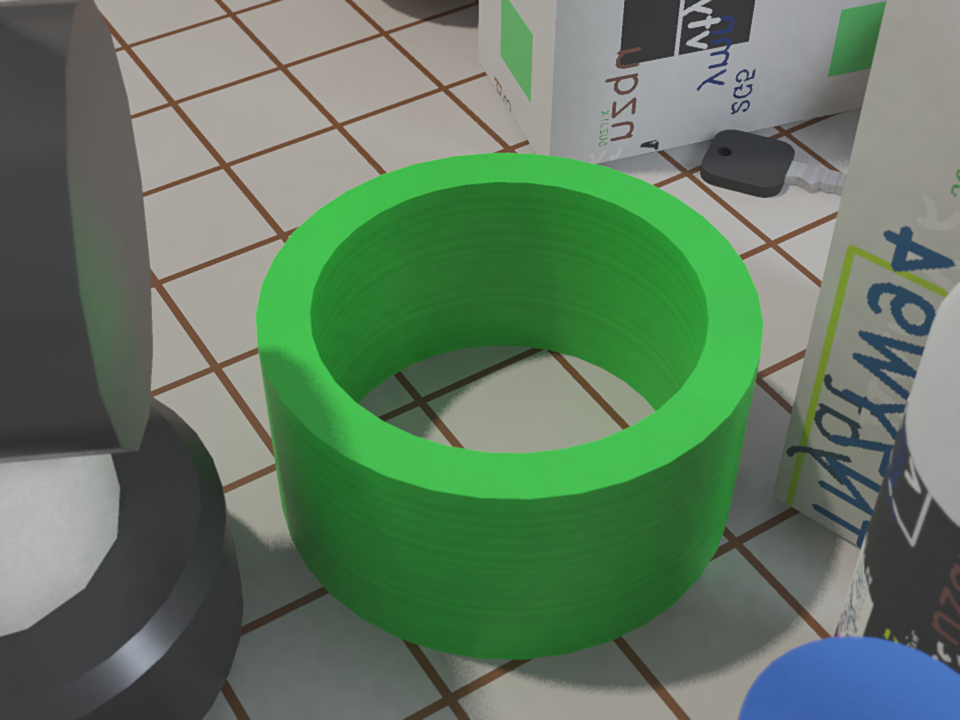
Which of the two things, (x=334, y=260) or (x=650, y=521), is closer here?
(x=650, y=521)

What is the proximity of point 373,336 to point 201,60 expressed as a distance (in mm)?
147

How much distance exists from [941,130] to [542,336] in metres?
0.12

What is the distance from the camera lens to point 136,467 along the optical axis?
0.26 metres

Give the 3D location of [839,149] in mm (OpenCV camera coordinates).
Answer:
(98, -57, 386)

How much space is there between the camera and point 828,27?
14.74 inches

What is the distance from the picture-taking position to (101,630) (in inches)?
9.18

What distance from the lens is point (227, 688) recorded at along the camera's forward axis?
0.872ft

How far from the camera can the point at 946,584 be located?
0.19 m

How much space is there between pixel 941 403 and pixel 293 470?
12.8cm

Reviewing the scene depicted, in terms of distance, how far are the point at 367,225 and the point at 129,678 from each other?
104 millimetres

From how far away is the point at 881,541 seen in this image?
203mm

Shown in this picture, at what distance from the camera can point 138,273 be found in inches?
8.86

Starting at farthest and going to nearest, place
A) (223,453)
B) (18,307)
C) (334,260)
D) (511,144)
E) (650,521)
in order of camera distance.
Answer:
(511,144), (223,453), (334,260), (650,521), (18,307)

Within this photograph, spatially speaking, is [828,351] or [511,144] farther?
[511,144]

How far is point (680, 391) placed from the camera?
0.834 ft

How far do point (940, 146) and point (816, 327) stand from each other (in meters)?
0.05

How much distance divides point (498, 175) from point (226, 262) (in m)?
0.09

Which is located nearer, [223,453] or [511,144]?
[223,453]

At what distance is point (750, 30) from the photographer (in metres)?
0.37

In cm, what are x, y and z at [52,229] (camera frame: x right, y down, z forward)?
(-5.3, -1.6, 17.4)

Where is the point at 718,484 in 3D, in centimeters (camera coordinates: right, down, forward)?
(4.5, 2.3, 26.5)

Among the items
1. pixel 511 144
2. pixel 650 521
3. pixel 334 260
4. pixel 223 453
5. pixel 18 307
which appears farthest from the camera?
pixel 511 144
